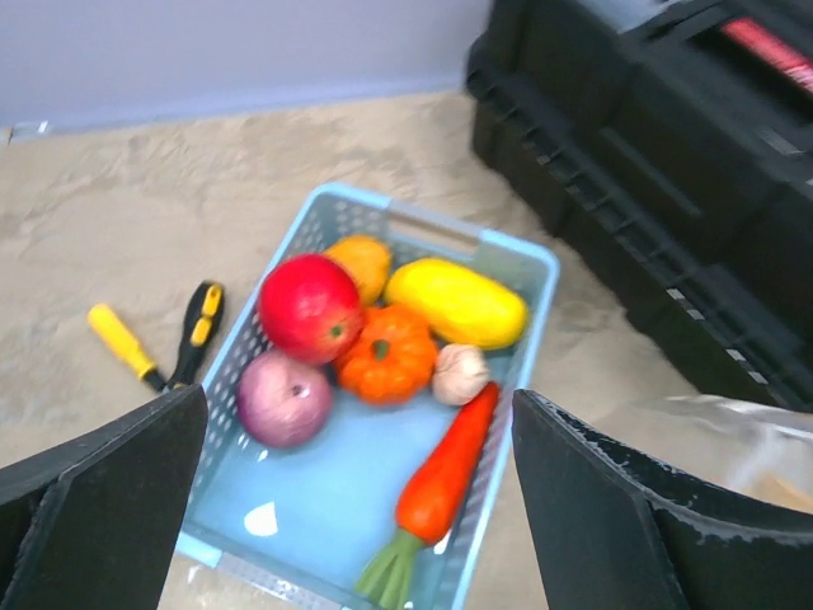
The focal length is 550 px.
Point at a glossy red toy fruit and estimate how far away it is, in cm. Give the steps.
Location: (311, 317)
Edges: (272, 271), (349, 347)
Size in the image = √((349 − 272)² + (347 − 271)²) = 108 px
Actual size ≈ 7.7 cm
Distance = focal length × actual size ÷ size in the image = 550 × 7.7 ÷ 108 = 39.2 cm
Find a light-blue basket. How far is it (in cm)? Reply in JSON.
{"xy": [288, 521], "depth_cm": 41.6}
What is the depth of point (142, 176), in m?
0.58
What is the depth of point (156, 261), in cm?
52.8
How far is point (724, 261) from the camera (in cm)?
36.4
